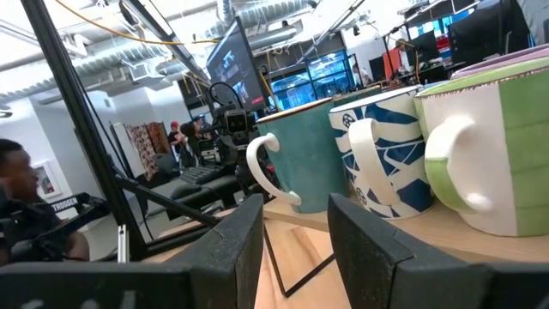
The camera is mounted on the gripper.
distance from camera to the white-and-blue mug @ (374, 123)? Use m. Reply in plain English.
In camera coordinates, the white-and-blue mug @ (374, 123) has a depth of 0.218 meters.
Is the robot's tool lined up with the white-and-blue mug @ (374, 123), allowing 0.04 meters of error?
nope
